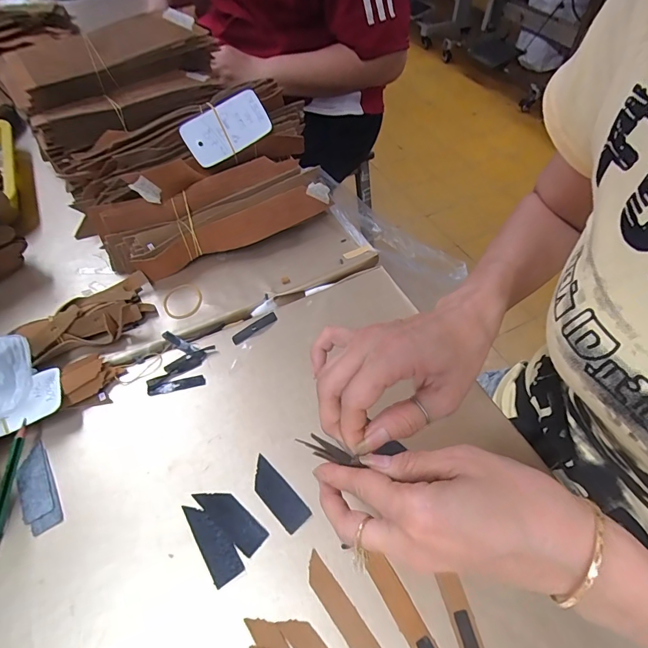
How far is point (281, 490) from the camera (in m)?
0.329
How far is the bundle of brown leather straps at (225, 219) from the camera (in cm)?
49.1
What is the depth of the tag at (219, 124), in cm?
48.7
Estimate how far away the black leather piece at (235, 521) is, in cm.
31.9
